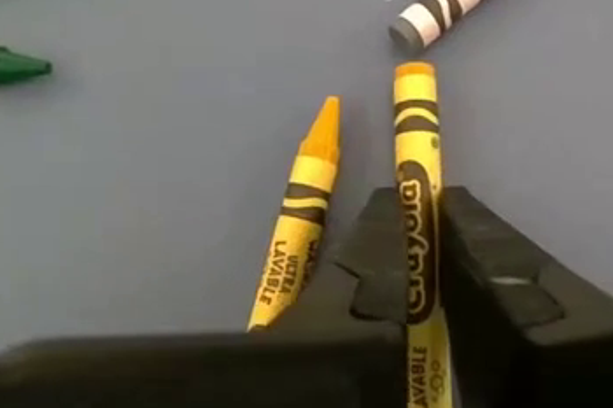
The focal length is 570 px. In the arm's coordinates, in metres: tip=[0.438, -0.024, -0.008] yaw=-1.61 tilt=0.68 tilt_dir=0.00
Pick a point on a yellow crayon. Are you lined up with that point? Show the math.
Yellow crayon: at (414, 130)
Spot straight below the gripper: (424, 224)
Error right in the image ~ -0.003 m
Error up in the image ~ 0.016 m
Image right, in the arm's axes = (cos(yaw), sin(yaw)) = (cos(-1.61), sin(-1.61)) = (-0.039, -0.999)
Image up, in the arm's axes = (-sin(yaw), cos(yaw)) = (0.999, -0.039)
Move = error right * image right + error up * image up = -0.003 * (-0.039, -0.999) + 0.016 * (0.999, -0.039) = (0.016, 0.002) m
New position = tip + move = (0.438, -0.024) + (0.016, 0.002) = (0.454, -0.022) m
Distance to move = sqrt(0.016**2 + 0.002**2) = 0.016 m
Lined up (within 0.02 m)? 0.016 < 0.02, so yes
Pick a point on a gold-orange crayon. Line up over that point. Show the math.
Gold-orange crayon: at (298, 209)
Spot straight below the gripper: (424, 224)
Error right in the image ~ -0.024 m
Error up in the image ~ 0.001 m
Image right, in the arm's axes = (cos(yaw), sin(yaw)) = (cos(-1.61), sin(-1.61)) = (-0.039, -0.999)
Image up, in the arm's axes = (-sin(yaw), cos(yaw)) = (0.999, -0.039)
Move = error right * image right + error up * image up = -0.024 * (-0.039, -0.999) + 0.001 * (0.999, -0.039) = (0.002, 0.024) m
New position = tip + move = (0.438, -0.024) + (0.002, 0.024) = (0.440, 0.000) m
Distance to move = sqrt(0.002**2 + 0.024**2) = 0.024 m
Already lined up (within 0.02 m)? 0.024 >= 0.02, so no
